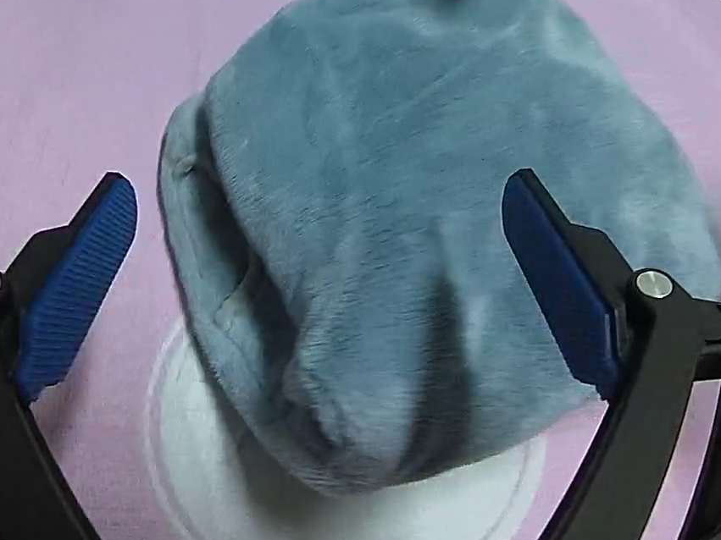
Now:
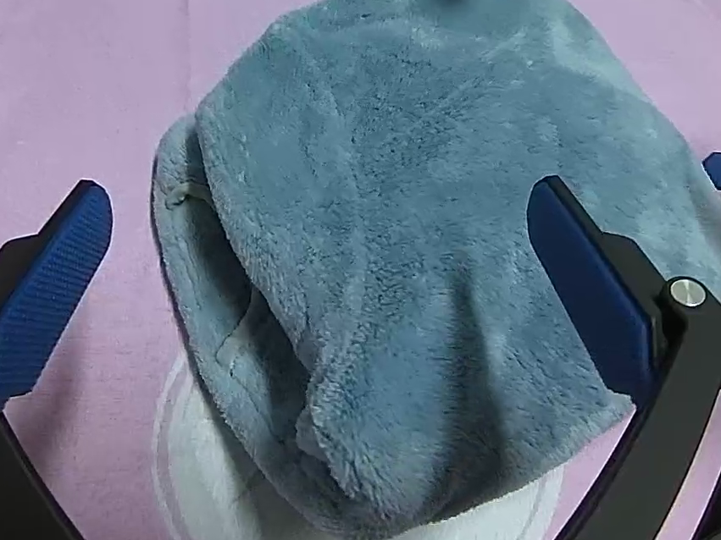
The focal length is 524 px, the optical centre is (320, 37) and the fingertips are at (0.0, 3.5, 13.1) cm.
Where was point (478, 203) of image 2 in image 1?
[466, 173]
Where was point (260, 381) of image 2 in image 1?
[254, 342]
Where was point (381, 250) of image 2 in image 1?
[373, 211]
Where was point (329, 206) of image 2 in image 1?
[326, 173]
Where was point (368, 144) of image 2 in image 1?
[367, 118]
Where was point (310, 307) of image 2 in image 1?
[304, 264]
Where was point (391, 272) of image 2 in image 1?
[381, 230]
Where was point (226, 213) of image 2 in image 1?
[229, 177]
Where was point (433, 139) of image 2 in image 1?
[427, 115]
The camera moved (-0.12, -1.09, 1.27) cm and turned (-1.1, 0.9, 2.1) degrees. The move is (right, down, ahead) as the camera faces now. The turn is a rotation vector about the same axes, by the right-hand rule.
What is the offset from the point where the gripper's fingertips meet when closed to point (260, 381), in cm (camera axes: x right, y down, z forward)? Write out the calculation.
In image 1: (254, 342)
Lens distortion: too large to triangulate
Depth ≈ 14.4 cm
Right of the camera ≈ -2.0 cm
Down from the camera ≈ 11.3 cm
From the fingertips = (right, down, depth) − fingertips = (-2.0, 11.3, 14.4) − (0.0, 3.5, 13.1) = (-2.0, 7.8, 1.3) cm
Between the fingers? no
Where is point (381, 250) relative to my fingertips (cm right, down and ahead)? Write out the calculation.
In image 1: (373, 211)
Lens distortion: too large to triangulate
Depth ≈ 13.8 cm
Right of the camera ≈ 1.7 cm
Down from the camera ≈ 6.0 cm
From the fingertips = (right, down, depth) − fingertips = (1.7, 6.0, 13.8) − (0.0, 3.5, 13.1) = (1.7, 2.5, 0.7) cm
Between the fingers? no
